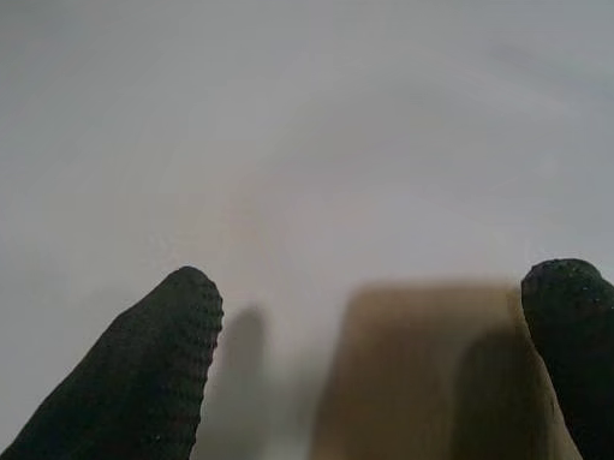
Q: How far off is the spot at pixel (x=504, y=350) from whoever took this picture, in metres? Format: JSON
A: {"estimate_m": 0.105}
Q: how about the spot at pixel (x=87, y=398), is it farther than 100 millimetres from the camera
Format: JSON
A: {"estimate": false}
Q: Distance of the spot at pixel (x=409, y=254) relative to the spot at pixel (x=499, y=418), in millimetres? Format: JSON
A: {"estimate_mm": 48}
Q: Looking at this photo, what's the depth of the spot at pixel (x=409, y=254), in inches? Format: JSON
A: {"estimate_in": 5.1}
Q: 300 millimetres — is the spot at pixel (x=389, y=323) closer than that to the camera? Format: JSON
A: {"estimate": true}
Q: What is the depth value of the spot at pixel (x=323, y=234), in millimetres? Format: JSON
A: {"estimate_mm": 142}
